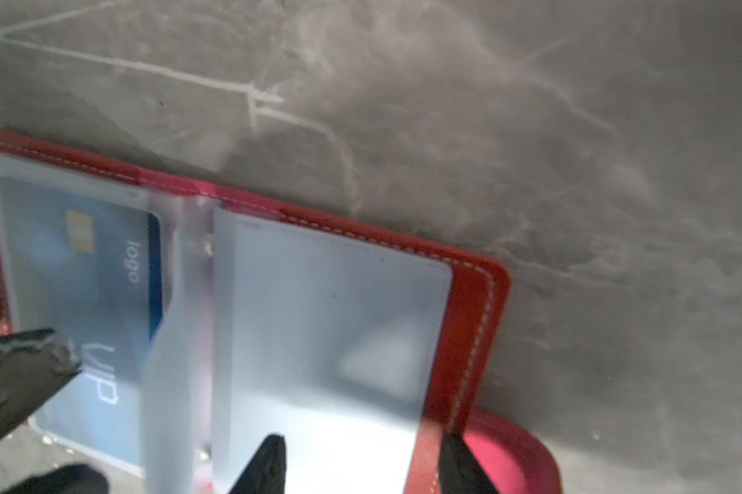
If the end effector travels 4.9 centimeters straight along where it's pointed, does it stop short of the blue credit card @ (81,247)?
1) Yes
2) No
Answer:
2
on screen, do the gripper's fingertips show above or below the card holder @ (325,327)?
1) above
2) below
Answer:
2
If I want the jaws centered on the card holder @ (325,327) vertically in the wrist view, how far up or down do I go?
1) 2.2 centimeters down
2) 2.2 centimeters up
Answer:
2
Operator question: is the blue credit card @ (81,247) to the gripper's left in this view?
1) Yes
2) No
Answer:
1
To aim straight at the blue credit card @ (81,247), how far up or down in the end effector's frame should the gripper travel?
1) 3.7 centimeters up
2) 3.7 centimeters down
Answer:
1
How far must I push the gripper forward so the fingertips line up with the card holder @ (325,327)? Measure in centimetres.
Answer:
2.0 centimeters
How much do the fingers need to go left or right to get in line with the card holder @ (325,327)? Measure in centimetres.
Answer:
0.8 centimeters left
